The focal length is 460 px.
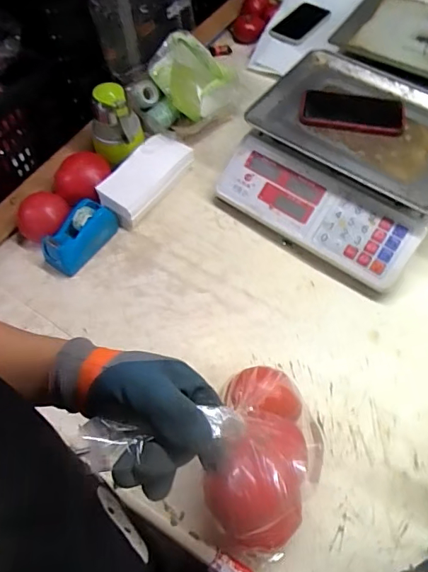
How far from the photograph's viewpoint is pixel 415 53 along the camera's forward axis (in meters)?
0.773

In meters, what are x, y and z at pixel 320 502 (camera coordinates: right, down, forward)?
(0.122, 0.246, 0.538)

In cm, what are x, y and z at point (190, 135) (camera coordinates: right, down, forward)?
(-4.3, -27.6, 82.2)

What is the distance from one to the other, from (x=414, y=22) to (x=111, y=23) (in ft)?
1.833

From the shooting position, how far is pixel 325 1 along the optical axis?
0.975 m

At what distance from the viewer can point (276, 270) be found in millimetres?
694

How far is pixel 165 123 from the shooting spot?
0.813 m

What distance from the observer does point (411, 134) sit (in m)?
0.685

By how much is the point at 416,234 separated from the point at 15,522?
580 mm

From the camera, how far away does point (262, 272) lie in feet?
2.275

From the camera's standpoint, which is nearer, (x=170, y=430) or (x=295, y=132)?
(x=170, y=430)

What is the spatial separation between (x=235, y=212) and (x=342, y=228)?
17.5 cm

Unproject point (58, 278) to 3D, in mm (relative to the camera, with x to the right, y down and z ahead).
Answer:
(-232, -12, 688)

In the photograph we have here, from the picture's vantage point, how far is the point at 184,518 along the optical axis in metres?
0.533

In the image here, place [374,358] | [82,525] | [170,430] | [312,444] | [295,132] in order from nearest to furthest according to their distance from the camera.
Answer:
[82,525] < [170,430] < [312,444] < [374,358] < [295,132]

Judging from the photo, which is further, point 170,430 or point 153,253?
point 153,253

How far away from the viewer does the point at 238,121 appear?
83.7cm

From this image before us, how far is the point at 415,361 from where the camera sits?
62.0cm

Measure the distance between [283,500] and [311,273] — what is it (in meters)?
0.352

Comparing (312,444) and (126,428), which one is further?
(312,444)

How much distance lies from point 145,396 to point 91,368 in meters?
0.059

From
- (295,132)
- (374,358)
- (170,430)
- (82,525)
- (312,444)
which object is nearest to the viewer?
(82,525)

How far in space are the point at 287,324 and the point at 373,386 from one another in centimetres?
13.8
